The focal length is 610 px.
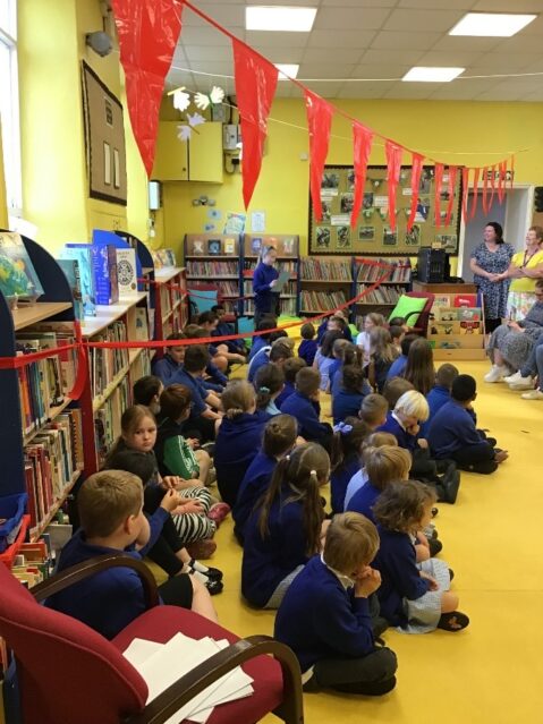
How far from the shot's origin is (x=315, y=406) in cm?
412

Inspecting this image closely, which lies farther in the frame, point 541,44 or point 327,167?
point 327,167

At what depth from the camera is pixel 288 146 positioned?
29.6 feet

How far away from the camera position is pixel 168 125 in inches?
338

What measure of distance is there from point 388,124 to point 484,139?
1.47 meters

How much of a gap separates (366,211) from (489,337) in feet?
9.39

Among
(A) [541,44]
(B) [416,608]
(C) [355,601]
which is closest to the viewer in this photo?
(C) [355,601]

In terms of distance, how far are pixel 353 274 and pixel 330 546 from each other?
734 cm

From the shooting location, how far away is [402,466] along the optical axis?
2592mm

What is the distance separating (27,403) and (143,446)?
78 centimetres

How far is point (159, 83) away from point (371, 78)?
646cm

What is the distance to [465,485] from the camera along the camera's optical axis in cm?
384

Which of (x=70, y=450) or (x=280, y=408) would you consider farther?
(x=280, y=408)

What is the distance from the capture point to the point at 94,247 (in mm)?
3691

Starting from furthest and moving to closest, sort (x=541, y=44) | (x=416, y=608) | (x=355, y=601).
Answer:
(x=541, y=44), (x=416, y=608), (x=355, y=601)

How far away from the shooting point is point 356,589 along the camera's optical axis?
200cm

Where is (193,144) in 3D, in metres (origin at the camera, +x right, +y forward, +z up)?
(-1.11, 8.61, 3.08)

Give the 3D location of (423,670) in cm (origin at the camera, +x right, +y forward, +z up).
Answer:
(54, 216, -109)

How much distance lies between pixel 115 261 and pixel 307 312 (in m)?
5.36

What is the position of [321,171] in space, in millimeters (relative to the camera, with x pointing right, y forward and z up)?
(327, 3988, 1249)

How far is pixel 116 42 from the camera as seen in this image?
17.3 ft

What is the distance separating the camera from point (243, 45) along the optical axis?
105 inches

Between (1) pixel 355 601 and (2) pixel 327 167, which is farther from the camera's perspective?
(2) pixel 327 167
